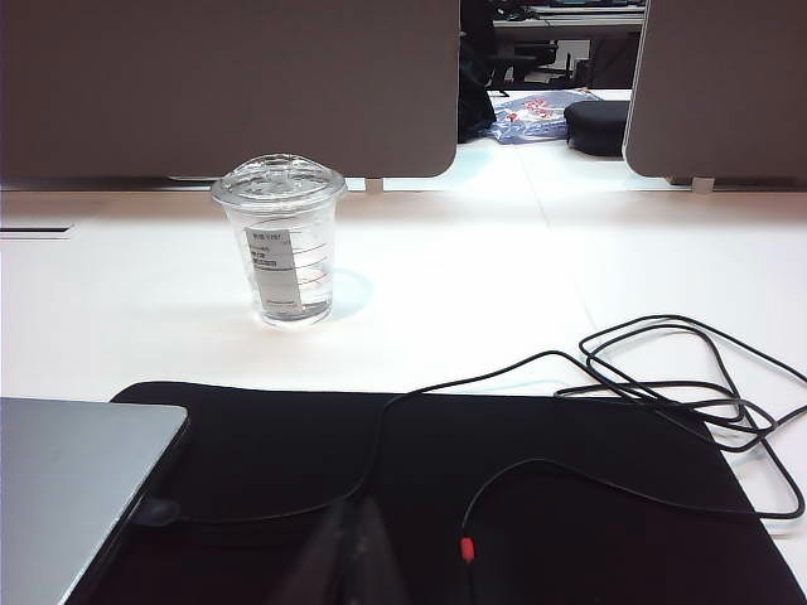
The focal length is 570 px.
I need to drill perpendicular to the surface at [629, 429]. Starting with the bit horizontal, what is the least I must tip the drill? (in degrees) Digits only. 90
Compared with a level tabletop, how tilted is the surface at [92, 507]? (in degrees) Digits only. 1
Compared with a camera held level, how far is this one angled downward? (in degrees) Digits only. 29
